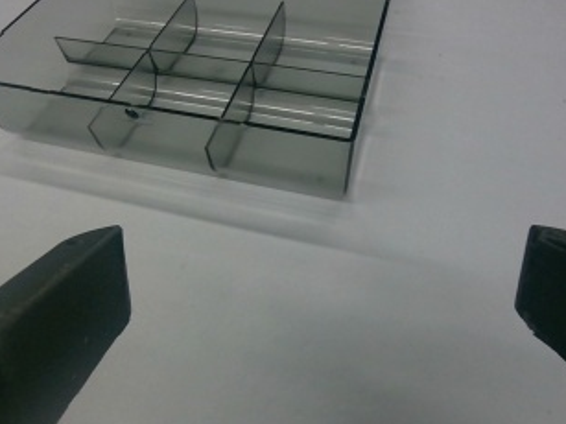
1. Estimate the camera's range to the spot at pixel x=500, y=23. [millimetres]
260 millimetres
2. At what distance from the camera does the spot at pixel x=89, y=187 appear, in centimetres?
19.8 centimetres
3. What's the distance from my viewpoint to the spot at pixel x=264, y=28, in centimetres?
26.4 centimetres
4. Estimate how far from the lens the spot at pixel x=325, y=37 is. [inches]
9.8 inches
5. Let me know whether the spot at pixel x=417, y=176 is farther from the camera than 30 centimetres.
no
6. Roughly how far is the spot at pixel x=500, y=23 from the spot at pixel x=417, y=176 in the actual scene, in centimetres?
14.8 centimetres
